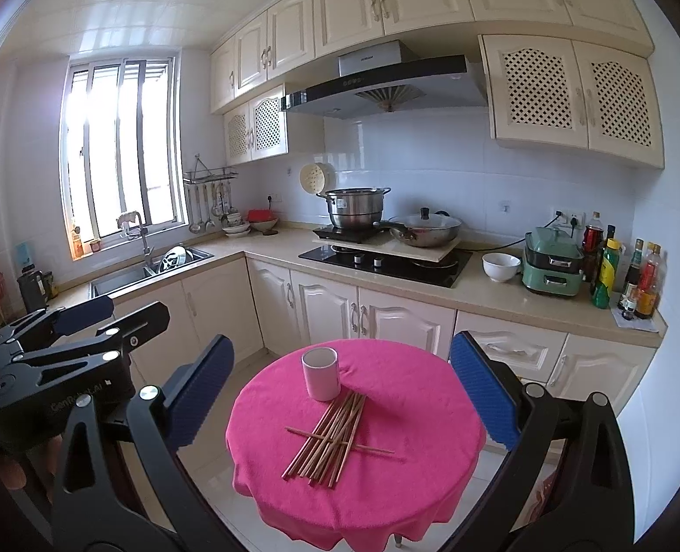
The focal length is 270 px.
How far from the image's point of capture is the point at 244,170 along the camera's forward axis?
192.7 cm

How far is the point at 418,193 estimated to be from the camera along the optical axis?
134.5cm

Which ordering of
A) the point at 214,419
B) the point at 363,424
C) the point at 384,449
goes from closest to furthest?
the point at 384,449 → the point at 363,424 → the point at 214,419

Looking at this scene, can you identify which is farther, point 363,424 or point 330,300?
point 330,300

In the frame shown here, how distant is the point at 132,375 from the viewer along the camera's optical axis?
102.3 cm

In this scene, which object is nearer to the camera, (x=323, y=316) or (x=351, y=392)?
(x=351, y=392)

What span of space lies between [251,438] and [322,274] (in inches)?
30.79

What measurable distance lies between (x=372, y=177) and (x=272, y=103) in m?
0.771

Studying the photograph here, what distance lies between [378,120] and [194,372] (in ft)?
5.103

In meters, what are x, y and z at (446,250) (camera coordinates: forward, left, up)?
(1.006, -0.422, 0.098)

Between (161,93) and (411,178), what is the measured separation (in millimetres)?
1899

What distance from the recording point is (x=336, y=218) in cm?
126.7

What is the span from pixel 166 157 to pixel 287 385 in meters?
1.830

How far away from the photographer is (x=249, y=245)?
1616 mm

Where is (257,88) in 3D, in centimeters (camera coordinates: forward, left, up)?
(125.9, 49.9, 110.3)

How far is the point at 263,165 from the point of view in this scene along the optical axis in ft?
6.538

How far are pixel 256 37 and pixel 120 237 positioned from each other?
1.547 m

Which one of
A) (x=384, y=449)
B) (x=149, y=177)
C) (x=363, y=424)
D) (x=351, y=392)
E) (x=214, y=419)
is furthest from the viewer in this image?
(x=149, y=177)

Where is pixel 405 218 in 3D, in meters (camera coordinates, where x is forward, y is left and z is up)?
(1.140, -0.288, 0.253)

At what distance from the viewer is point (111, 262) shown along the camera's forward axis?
4.174ft

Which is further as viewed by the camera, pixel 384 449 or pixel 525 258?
pixel 525 258

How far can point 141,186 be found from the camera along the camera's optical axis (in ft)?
4.640

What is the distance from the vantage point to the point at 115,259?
1.291 m
